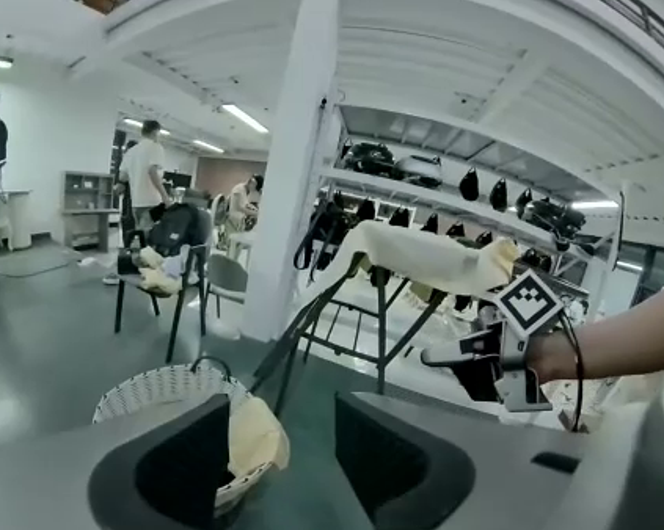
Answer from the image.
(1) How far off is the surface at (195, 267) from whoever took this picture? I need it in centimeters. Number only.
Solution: 111.5
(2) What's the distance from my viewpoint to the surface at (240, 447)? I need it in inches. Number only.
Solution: 19.1
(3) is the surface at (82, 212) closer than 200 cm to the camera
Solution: No.
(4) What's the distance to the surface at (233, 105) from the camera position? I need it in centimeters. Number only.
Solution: 281.9
